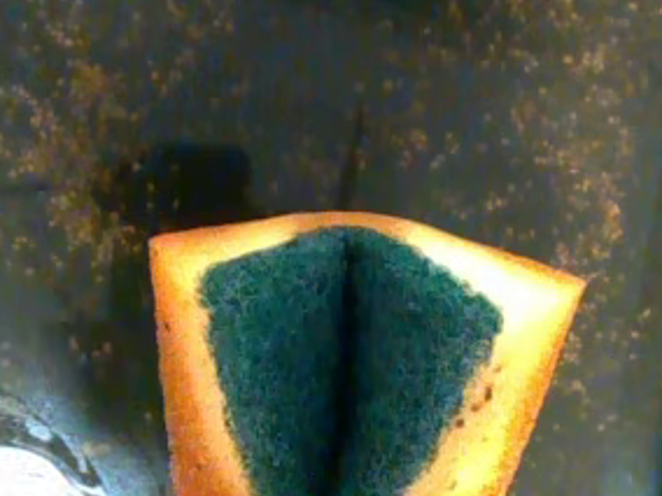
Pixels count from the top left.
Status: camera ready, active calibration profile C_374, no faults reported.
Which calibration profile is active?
The active calibration profile is C_374.
the depth at the spot at pixel [604, 289]?
168 mm
Where along the depth axis is the folded sponge at [350, 387], counting from the camera?
92 mm
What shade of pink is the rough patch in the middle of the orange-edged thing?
It's dark green, not pink.
What distance separates the spot at pixel [19, 110] from the camera?
142 mm
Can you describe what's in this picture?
A folded sponge-like object with a bright orange-yellow border stands out against a dark, speckled surface, with part of a shiny pale thing at the lower left.
